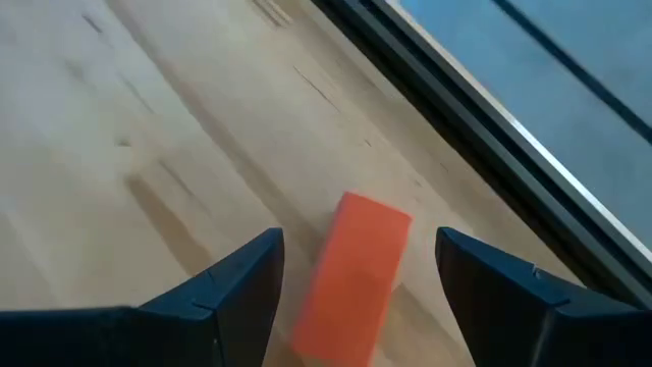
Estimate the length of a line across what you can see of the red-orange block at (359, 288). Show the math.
Actual size: about 2.8 cm
Edge pixels: (314, 274), (389, 298)
Size in the image = sqrt((389 - 314)^2 + (298 - 274)^2) = 79 px
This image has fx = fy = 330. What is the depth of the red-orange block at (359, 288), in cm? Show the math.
Depth = focal length * actual size / size in the image = 330 * 2.8 / 79 = 11.7 cm
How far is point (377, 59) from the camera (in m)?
0.186
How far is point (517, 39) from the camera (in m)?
1.308
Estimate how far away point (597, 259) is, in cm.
15.6
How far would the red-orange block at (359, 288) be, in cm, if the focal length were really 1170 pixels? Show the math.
Depth = focal length * actual size / size in the image = 1170 * 2.8 / 79 = 41.5 cm
